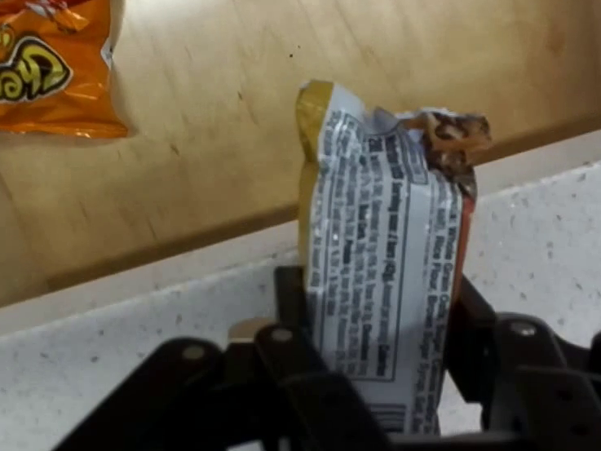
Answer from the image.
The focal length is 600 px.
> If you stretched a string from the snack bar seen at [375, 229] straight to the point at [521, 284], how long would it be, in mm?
87 millimetres
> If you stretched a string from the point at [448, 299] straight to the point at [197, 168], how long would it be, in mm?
222 millimetres
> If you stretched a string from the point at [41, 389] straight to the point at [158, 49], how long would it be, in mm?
191 millimetres
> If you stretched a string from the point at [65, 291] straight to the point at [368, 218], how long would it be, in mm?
134 millimetres
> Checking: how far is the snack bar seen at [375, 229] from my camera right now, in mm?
145 millimetres
